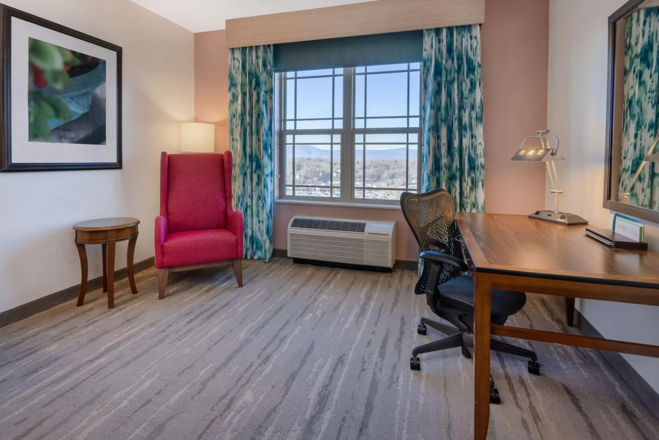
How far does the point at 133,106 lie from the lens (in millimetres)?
3729

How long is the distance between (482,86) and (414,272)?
1982mm

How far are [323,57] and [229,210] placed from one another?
1.95 metres

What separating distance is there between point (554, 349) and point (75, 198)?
3.78 meters

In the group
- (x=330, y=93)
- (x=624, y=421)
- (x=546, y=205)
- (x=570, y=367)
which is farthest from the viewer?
(x=330, y=93)

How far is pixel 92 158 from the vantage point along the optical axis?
3289mm

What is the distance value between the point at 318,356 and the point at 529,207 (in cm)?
265

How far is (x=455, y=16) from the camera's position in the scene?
3504 mm

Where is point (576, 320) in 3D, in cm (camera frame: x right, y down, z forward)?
(177, 72, 267)

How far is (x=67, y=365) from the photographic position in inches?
83.3

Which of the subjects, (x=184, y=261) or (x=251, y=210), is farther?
(x=251, y=210)

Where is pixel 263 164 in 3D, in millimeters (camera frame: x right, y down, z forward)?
(-771, -649, 4336)

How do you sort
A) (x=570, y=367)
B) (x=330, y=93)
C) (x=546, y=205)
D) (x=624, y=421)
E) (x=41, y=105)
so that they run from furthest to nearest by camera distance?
(x=330, y=93) > (x=546, y=205) > (x=41, y=105) > (x=570, y=367) > (x=624, y=421)

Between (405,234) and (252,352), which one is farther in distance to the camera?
(405,234)

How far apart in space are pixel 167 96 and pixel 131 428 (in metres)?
3.59

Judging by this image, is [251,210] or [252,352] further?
[251,210]

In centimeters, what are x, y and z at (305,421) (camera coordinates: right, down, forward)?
(-11, 90, 167)

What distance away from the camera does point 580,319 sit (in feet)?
8.61

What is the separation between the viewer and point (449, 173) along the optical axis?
372 cm

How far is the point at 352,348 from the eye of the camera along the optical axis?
2342 millimetres

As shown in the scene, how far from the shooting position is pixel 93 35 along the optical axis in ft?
10.7

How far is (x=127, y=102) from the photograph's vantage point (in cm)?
366

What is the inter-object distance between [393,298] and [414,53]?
96.1 inches
